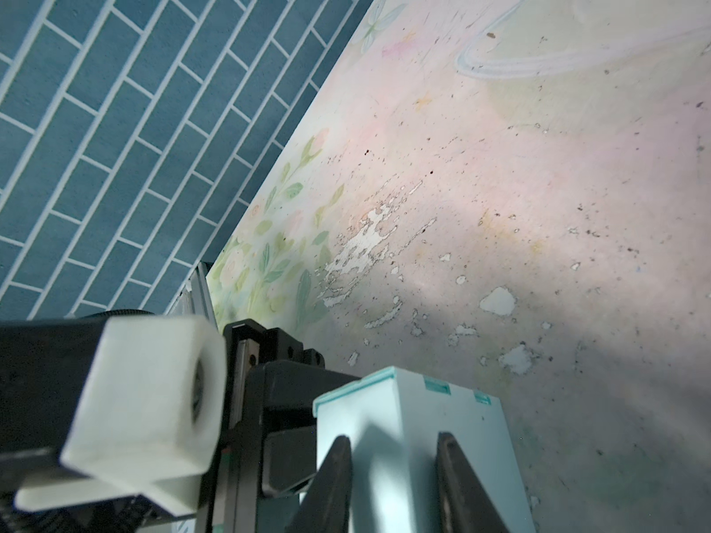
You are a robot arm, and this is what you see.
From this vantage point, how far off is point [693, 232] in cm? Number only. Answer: 12.7
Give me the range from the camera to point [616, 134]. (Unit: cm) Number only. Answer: 16.9
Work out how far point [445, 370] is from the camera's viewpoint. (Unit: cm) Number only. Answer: 19.0
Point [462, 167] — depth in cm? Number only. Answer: 24.5
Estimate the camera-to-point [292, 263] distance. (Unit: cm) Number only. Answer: 38.4
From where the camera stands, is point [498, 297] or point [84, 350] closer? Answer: point [84, 350]
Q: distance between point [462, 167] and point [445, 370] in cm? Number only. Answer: 15.5
